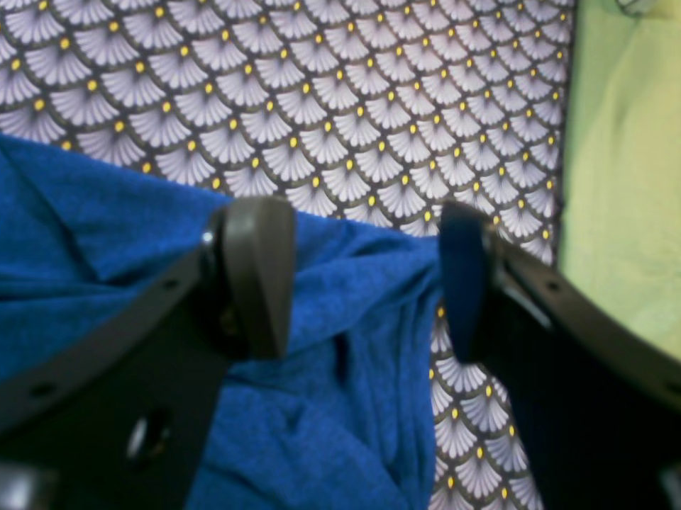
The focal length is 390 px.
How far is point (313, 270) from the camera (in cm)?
21.0
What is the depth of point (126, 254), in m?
0.202
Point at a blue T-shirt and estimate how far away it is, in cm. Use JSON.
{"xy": [15, 233], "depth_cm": 18.2}
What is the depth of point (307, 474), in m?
0.184
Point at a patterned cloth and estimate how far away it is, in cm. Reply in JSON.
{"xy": [335, 91], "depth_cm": 26.0}
